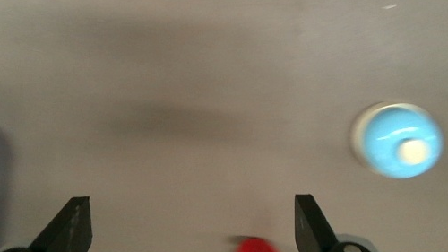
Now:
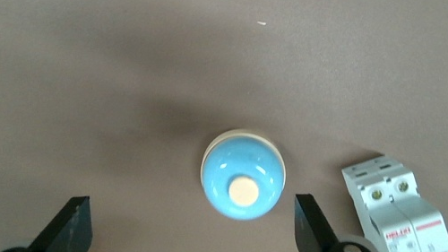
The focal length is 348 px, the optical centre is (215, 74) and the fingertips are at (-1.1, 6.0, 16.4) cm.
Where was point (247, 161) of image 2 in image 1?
[406, 127]
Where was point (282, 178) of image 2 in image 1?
[440, 136]
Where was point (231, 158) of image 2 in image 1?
[391, 127]
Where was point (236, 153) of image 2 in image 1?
[394, 122]
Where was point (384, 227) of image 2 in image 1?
out of view
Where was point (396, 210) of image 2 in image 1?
out of view
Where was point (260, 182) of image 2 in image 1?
[424, 142]
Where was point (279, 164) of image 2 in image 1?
[433, 125]
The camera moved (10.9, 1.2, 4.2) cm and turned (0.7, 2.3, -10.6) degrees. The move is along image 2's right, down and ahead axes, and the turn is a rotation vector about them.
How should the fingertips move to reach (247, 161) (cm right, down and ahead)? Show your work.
Same point in image 1: (406, 127)
Lens distortion: small
Without the rotation = (406, 127) rotated by (-0.7, -2.3, 10.6) degrees = (376, 163)
Shift in x = 376 - 247 = 129 px
Pixels from centre = 376 - 215 = 161 px
Depth = (focal length * move right - pixels from centre * move ahead) / shift = (348 * 10.9 - 161 * 4.2) / 129 = (3793.2 - 676.2) / 129 = 3117 / 129 = 24.2 cm
Right of the camera = (x - centre x) * depth / focal length = (247 - 215) * 24.2 / 348 = 2.2 cm
Down from the camera = (y - centre y) * depth / focal length = (161 - 74) * 24.2 / 348 = 6.0 cm
From the fingertips = (right, down, depth) - fingertips = (2.2, 6.0, 24.2) - (-1.1, 6.0, 16.4) = (3.3, 0.0, 7.8) cm
Would closing now pinch that exact spot? no
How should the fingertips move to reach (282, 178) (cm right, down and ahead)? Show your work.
Same point in image 1: (440, 136)
Lens distortion: small
Without the rotation = (440, 136) rotated by (-0.7, -2.3, 10.6) degrees = (406, 177)
Shift in x = 406 - 282 = 124 px
Pixels from centre = 406 - 215 = 191 px
Depth = (focal length * move right - pixels from centre * move ahead) / shift = (348 * 10.9 - 191 * 4.2) / 124 = (3793.2 - 802.2) / 124 = 2991 / 124 = 24.1 cm
Right of the camera = (x - centre x) * depth / focal length = (282 - 215) * 24.1 / 348 = 4.6 cm
Down from the camera = (y - centre y) * depth / focal length = (178 - 74) * 24.1 / 348 = 7.2 cm
From the fingertips = (right, down, depth) - fingertips = (4.6, 7.2, 24.1) - (-1.1, 6.0, 16.4) = (5.7, 1.2, 7.7) cm
Would closing now pinch that exact spot? no
